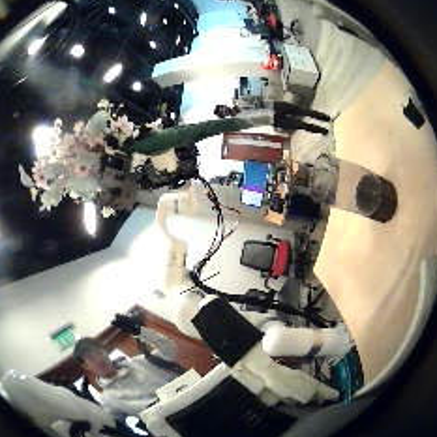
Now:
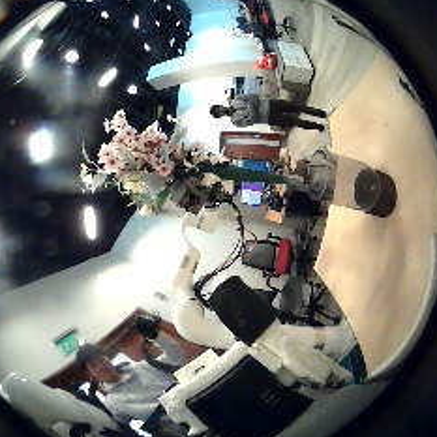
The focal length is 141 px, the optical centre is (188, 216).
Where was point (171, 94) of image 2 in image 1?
[175, 93]
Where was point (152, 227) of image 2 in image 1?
[150, 225]
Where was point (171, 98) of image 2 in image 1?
[175, 97]
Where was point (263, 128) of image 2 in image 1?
[267, 130]
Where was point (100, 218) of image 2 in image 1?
[99, 215]
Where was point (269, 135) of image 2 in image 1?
[272, 137]
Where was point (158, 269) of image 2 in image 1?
[157, 266]
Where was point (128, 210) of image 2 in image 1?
[127, 208]
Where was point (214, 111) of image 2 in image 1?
[218, 111]
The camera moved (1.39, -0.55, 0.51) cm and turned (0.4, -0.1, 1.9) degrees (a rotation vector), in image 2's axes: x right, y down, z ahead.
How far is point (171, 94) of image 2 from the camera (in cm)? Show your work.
In image 1: (175, 93)
Lens distortion: too large to triangulate
Depth ≈ 425.2 cm
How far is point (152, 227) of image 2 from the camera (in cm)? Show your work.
In image 1: (150, 225)
Lens distortion: small
Corrected for the turn = (150, 225) rotated by (-0.4, 0.1, -1.9) degrees = (151, 227)
Disparity in x = 151 - 152 = -1 px, too small to triangulate
Depth ≈ 320.8 cm
